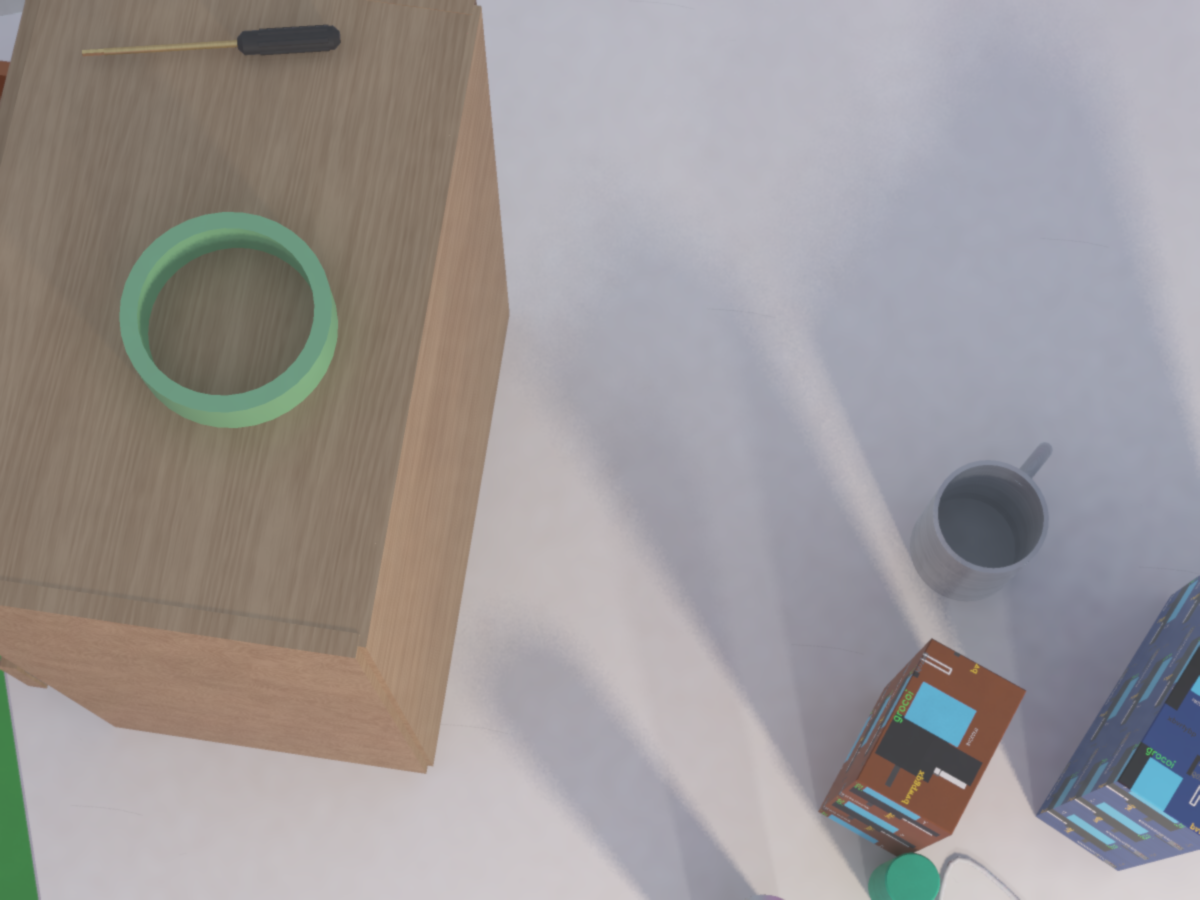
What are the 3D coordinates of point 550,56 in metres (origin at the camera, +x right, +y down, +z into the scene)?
(-0.034, -0.271, 1.421)

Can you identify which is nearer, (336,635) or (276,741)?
(336,635)

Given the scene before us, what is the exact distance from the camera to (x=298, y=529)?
0.89 metres

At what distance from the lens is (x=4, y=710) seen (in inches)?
86.29

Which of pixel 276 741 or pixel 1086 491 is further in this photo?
pixel 1086 491

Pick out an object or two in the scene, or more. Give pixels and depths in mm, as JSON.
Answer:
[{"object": "screwdriver", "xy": [251, 42], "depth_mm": 935}]

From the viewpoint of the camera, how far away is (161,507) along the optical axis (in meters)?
0.89

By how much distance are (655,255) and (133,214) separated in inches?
20.56

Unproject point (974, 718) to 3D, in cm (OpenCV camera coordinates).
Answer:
(20.4, 14.6, 112.3)

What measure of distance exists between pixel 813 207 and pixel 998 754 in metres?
0.38

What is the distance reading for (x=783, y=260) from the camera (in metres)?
1.38

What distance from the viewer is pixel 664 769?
129.3 cm

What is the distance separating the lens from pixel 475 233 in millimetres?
1075

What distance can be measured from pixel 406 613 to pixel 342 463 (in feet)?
0.46

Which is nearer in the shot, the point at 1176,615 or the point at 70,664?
the point at 70,664

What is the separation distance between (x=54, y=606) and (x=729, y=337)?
60.3 centimetres

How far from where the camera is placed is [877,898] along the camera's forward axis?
1.25 meters

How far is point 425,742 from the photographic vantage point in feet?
3.98
